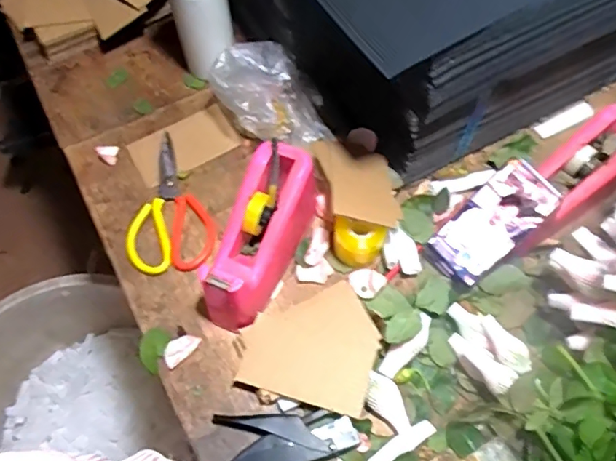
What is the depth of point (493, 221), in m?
0.602
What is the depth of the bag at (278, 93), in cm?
70.2
